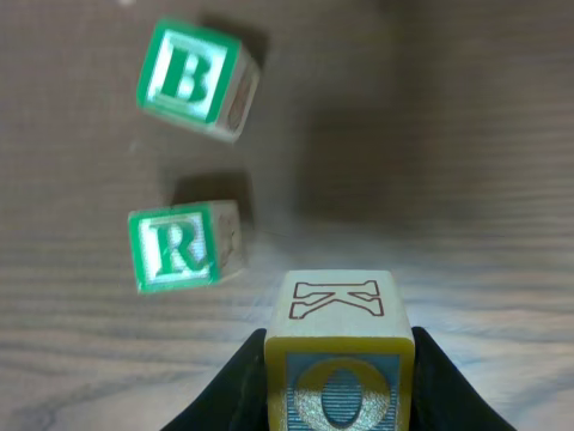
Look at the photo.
<question>Looking at this picture, how long is the green-edged block at x=185, y=237 in inches? Number only.</question>
<answer>1.6</answer>
<question>The green-edged block at x=185, y=237 is how far from the camera in inches? Number only.</question>
<answer>5.3</answer>
<question>Quick check: width of the green-edged block at x=185, y=237 in inches? Number only.</question>
<answer>1.1</answer>
